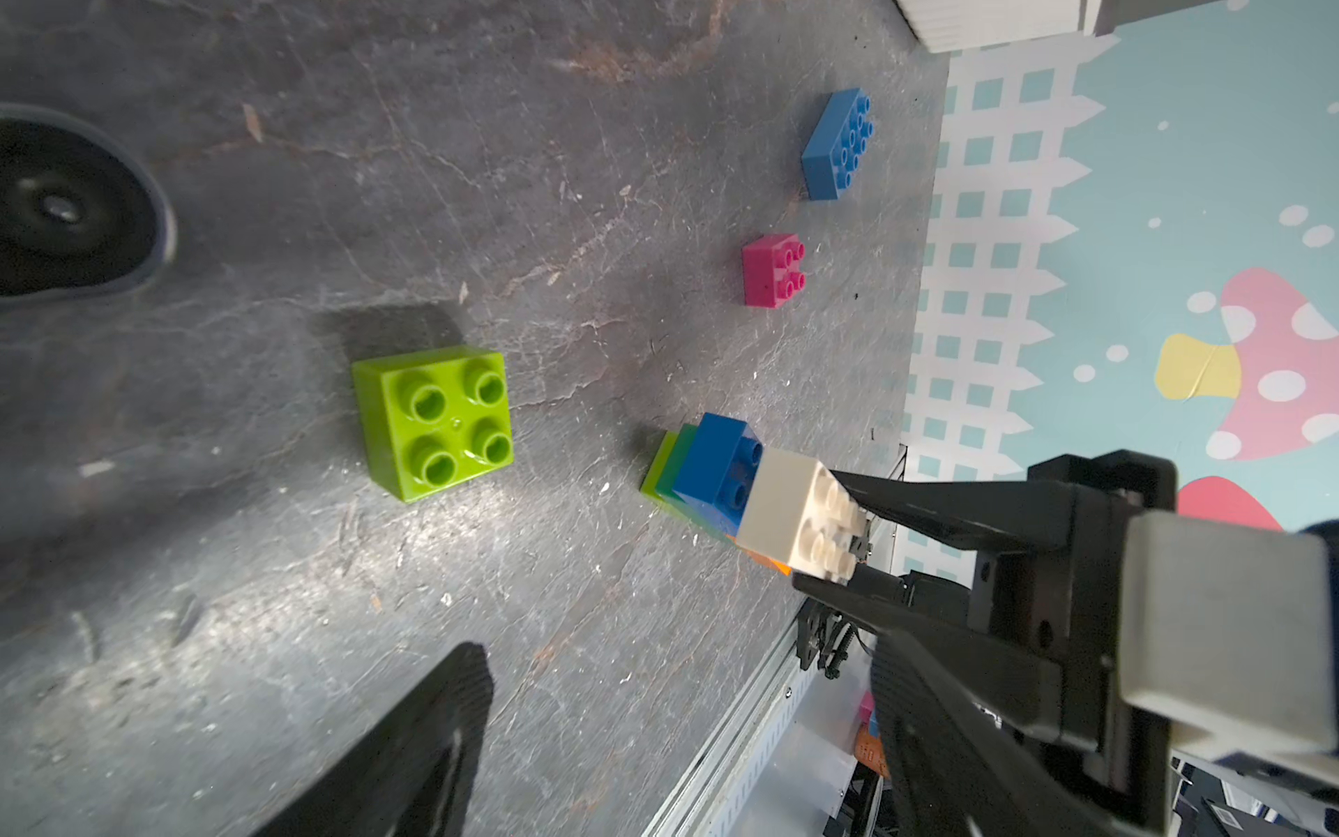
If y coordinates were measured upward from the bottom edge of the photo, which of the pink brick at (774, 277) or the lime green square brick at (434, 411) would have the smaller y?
the lime green square brick

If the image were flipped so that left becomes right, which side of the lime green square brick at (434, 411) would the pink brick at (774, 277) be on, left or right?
left

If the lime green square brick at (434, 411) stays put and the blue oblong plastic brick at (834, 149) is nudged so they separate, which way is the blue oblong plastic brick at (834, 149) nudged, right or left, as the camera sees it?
right

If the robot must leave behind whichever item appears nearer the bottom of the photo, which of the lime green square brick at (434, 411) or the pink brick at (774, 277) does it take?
the pink brick

